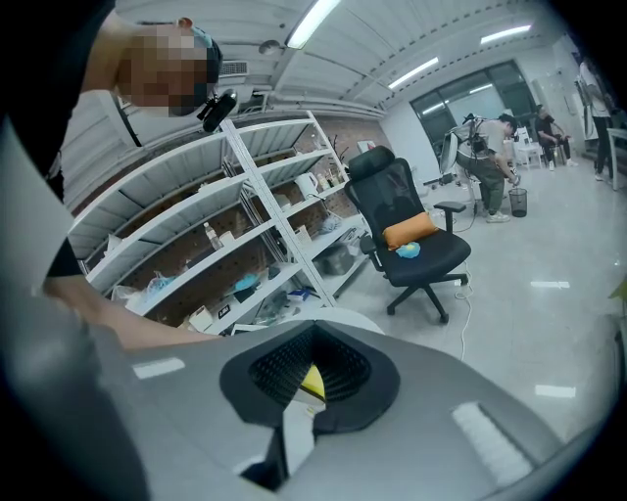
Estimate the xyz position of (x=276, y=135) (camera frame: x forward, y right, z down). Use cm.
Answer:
(135.9, -41.8, -124.6)

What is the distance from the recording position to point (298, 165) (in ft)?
5.006

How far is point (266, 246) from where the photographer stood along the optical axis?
1.659 m

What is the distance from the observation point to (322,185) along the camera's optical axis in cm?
151.1

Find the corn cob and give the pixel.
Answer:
[312,383]

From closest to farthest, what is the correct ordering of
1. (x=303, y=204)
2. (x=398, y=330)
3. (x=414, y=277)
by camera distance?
(x=414, y=277) → (x=398, y=330) → (x=303, y=204)

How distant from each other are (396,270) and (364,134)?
12.168ft

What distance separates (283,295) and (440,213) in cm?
250.0

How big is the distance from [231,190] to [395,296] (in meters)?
1.607

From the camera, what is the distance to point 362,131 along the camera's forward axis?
2920 mm

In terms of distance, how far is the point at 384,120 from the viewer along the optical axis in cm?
326.4

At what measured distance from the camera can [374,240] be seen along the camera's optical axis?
3.494 ft

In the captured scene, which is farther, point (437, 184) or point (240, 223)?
point (437, 184)

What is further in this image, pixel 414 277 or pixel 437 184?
pixel 437 184

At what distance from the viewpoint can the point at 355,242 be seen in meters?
1.556

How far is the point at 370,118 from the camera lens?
315.0 cm

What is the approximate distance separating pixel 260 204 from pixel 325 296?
4.116ft

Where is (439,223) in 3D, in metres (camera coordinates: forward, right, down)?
(1.655, 1.689, -0.352)
